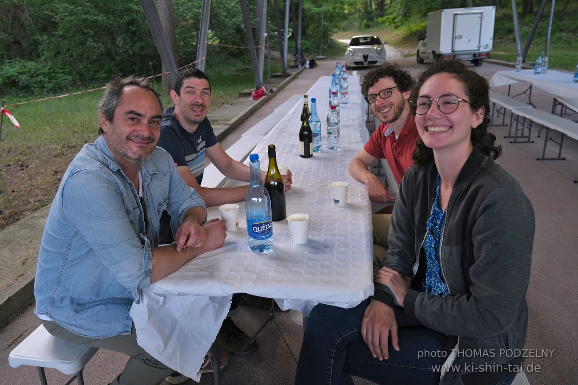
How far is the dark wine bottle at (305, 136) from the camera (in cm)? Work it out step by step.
Opposite edges: (305, 109), (305, 158)
Actual size: about 34.4 cm
Size in the image = 158 - 109 = 49 px
Focal length: about 420 px
Distance = focal length * actual size / size in the image = 420 * 34.4 / 49 = 294.9 cm
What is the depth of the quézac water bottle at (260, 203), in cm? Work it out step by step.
Opposite edges: (253, 153), (262, 252)
Actual size: about 40.2 cm
Size in the image = sqrt((262 - 253)^2 + (252 - 153)^2) = 99 px
Distance = focal length * actual size / size in the image = 420 * 40.2 / 99 = 170.5 cm
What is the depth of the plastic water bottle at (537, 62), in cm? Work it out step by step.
Opposite edges: (540, 51), (537, 74)
Actual size: about 38.9 cm
Size in the image = sqrt((540 - 537)^2 + (74 - 51)^2) = 23 px
Distance = focal length * actual size / size in the image = 420 * 38.9 / 23 = 710.3 cm
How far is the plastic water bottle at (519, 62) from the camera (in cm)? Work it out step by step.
Opposite edges: (520, 53), (518, 71)
Actual size: about 32.8 cm
Size in the image = sqrt((520 - 518)^2 + (71 - 53)^2) = 18 px
Distance = focal length * actual size / size in the image = 420 * 32.8 / 18 = 765.3 cm
